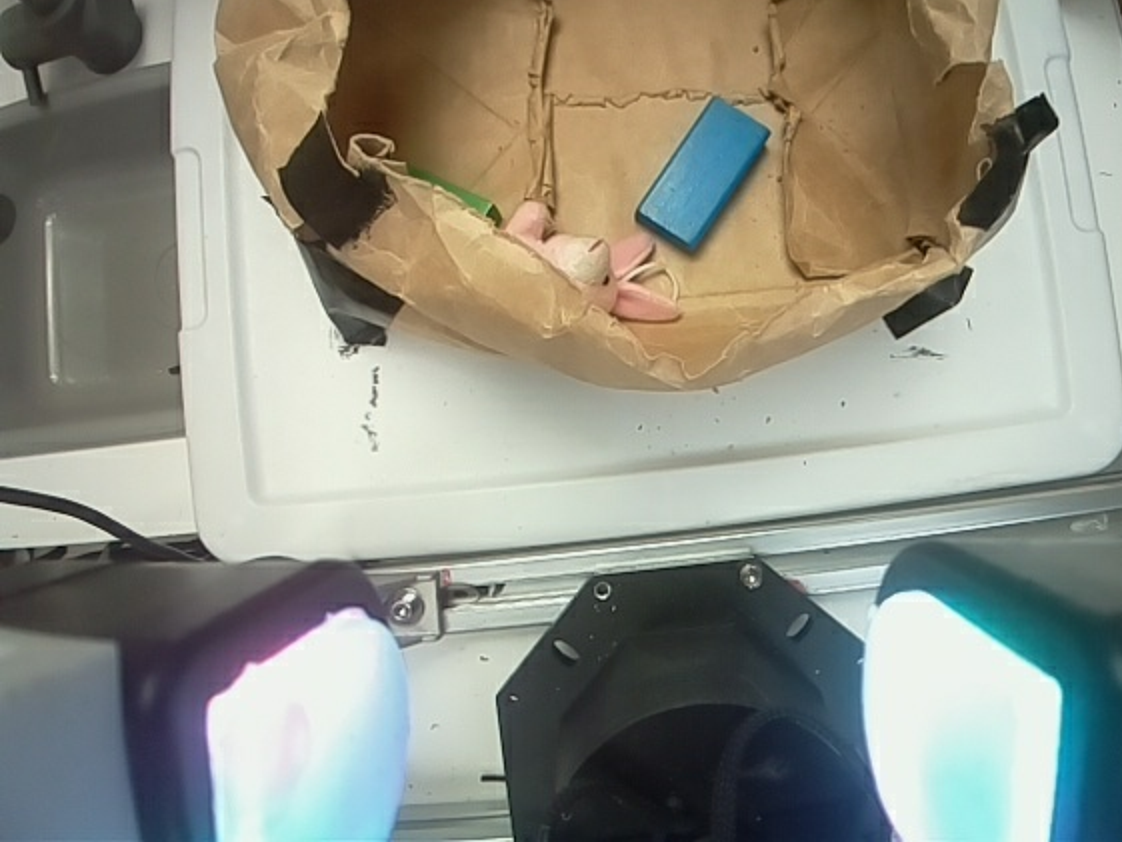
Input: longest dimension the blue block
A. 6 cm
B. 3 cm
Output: A
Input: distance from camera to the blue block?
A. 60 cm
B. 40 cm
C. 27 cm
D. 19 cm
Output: C
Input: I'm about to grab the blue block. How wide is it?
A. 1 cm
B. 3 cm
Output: B
